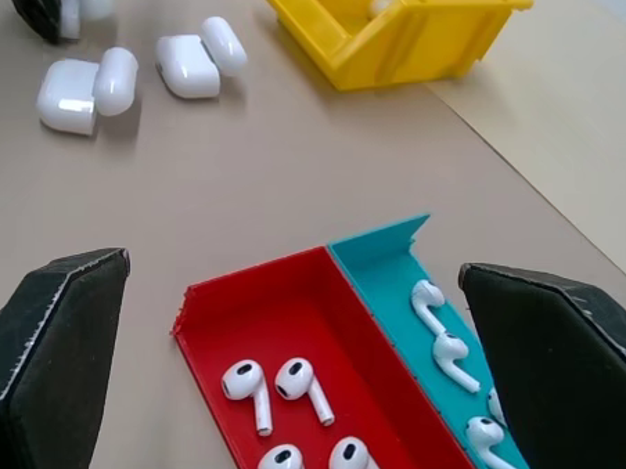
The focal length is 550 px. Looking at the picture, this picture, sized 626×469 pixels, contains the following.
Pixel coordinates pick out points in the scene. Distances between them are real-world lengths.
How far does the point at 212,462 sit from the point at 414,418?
0.09 meters

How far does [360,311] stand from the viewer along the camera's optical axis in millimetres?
246

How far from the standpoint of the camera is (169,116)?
1.072 feet

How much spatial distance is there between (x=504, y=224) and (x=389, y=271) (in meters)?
0.11

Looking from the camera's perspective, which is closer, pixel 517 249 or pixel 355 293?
pixel 355 293

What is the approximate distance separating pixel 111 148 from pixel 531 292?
0.26 meters

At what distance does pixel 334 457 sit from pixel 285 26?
1.104 ft

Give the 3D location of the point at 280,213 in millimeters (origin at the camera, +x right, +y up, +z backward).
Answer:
(-19, 12, -305)

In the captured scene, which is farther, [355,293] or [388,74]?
[388,74]

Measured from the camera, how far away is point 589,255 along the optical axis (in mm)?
372

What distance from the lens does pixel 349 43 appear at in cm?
37.1

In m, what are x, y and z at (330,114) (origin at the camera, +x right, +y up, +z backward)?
(0.011, 0.083, -0.382)

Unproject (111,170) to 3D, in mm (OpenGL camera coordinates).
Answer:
(-108, 34, -285)

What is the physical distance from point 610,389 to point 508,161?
37.0 centimetres

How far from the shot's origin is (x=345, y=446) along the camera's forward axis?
22.0 centimetres

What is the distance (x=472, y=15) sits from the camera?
414 millimetres

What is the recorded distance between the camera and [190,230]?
0.906 ft

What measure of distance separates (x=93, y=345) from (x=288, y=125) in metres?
0.29

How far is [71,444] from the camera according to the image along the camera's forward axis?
0.07 m

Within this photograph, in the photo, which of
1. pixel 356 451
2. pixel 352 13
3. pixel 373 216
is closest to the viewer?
pixel 356 451

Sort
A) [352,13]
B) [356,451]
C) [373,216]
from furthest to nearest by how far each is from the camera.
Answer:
[352,13], [373,216], [356,451]

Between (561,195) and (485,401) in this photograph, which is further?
(561,195)

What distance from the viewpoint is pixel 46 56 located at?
0.33m
